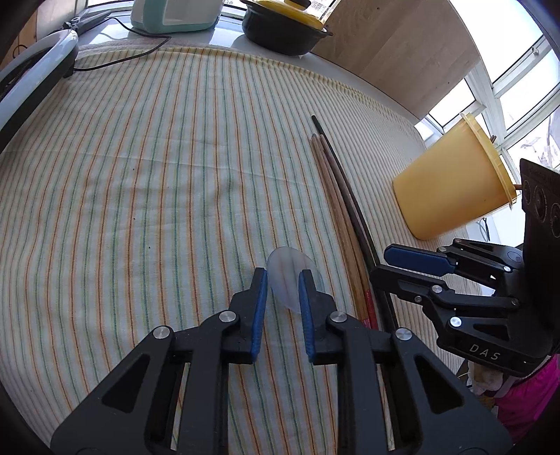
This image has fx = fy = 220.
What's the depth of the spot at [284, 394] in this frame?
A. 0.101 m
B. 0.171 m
A.
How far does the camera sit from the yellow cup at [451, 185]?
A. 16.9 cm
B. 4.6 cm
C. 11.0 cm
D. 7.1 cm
A.
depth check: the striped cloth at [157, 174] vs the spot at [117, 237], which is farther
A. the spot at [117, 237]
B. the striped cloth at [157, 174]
B.
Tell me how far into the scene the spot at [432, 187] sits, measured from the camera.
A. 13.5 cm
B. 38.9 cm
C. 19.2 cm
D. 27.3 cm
C.
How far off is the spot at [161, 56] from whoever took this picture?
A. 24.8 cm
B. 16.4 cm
B.
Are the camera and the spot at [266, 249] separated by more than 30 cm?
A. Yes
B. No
B.
